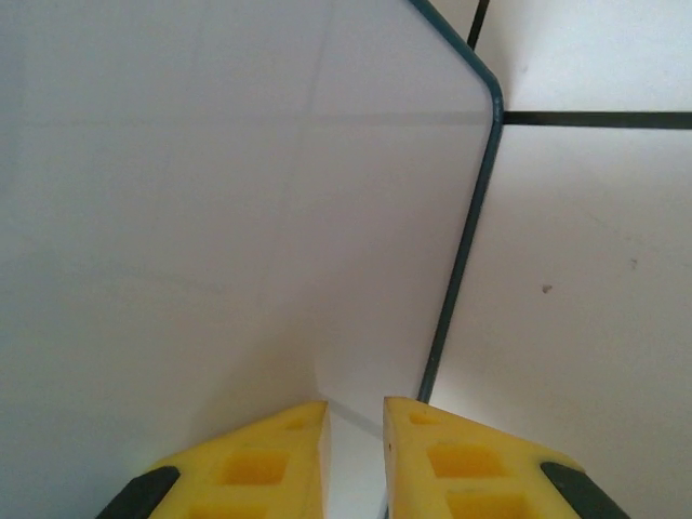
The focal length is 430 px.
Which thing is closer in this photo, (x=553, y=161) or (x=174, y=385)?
(x=174, y=385)

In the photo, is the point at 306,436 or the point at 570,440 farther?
the point at 570,440

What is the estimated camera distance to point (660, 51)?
3.81 inches

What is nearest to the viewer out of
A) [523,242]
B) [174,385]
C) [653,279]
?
[174,385]

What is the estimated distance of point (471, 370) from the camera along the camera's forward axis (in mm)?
117

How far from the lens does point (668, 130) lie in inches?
3.68

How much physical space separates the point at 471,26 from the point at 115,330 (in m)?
0.133

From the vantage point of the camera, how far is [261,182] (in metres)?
0.073

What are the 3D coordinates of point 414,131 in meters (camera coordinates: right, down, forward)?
(0.016, -0.031, 0.099)

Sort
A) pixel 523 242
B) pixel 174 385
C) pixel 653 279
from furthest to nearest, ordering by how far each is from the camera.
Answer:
pixel 523 242
pixel 653 279
pixel 174 385

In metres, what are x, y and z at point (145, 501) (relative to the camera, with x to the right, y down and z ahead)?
(-0.027, 0.032, 0.056)

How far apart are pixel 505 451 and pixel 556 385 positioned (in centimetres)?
4.4

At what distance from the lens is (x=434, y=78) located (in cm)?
10.0

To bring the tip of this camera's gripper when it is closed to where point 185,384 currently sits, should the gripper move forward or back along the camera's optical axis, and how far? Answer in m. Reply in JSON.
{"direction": "back", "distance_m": 0.024}

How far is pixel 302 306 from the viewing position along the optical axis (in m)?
0.084

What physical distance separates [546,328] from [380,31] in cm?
7.8

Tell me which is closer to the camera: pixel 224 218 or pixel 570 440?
pixel 224 218

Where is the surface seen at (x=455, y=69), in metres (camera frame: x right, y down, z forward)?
(0.027, -0.048, 0.105)

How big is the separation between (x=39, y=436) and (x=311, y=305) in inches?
1.87

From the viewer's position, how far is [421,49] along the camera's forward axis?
94 millimetres

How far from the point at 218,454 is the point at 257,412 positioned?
0.51 inches

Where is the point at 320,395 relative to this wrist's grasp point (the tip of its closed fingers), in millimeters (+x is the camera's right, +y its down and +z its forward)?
(-7, -6, -1)

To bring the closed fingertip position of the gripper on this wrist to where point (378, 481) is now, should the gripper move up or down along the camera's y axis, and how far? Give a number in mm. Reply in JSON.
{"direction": "down", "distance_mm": 23}

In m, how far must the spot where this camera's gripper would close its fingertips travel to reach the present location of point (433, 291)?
0.041

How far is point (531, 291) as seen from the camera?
4.30 inches

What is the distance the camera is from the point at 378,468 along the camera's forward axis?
111 mm
